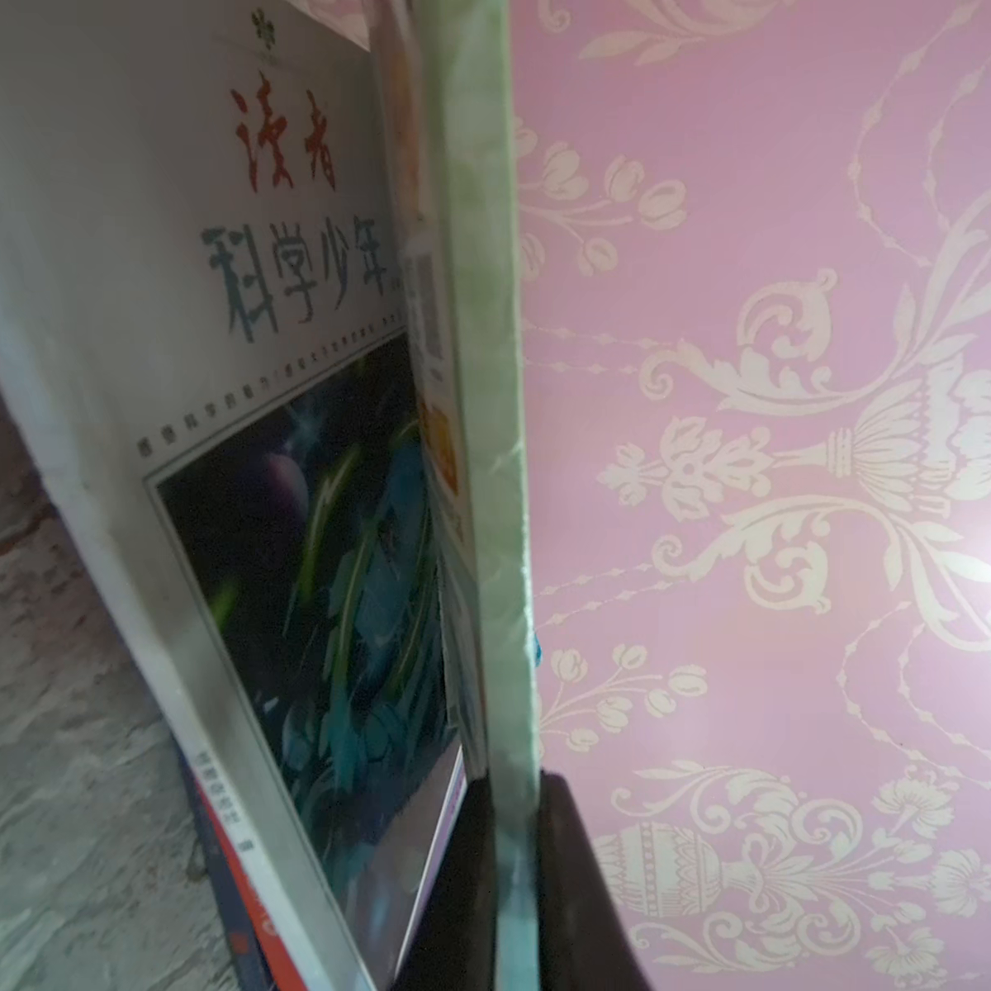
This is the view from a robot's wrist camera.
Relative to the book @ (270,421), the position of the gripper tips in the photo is lower.
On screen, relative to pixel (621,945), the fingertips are higher.
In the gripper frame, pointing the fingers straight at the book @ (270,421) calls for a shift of 5.4 cm left and 4.5 cm up.
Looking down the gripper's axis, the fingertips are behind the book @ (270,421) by 5.2 cm.
